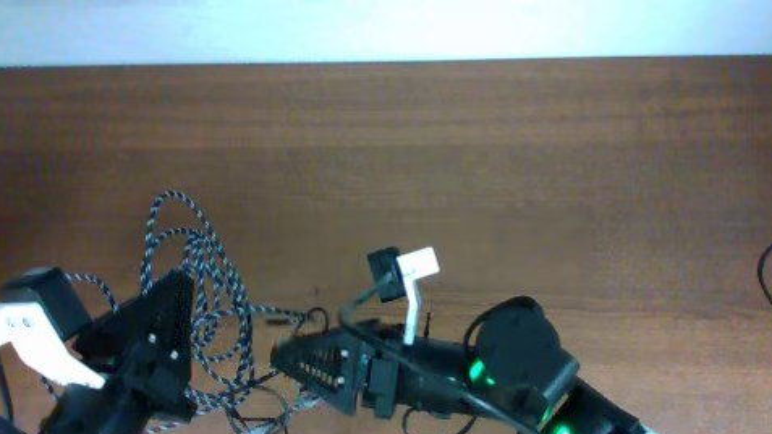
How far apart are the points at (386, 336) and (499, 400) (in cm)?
9.5
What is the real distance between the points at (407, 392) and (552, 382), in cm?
12.7
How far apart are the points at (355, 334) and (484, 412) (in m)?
0.119
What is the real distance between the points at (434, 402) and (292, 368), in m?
0.113
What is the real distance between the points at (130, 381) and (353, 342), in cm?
16.5
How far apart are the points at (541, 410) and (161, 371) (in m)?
0.260
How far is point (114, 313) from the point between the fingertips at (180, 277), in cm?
5.6
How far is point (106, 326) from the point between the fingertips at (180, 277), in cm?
6.7
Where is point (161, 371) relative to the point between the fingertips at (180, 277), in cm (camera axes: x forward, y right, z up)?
-4.5, -0.1, -6.4
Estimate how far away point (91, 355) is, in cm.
47.6
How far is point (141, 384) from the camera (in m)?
0.458
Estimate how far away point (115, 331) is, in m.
0.478
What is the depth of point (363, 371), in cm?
54.7
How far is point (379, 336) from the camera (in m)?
0.567
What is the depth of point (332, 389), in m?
0.563
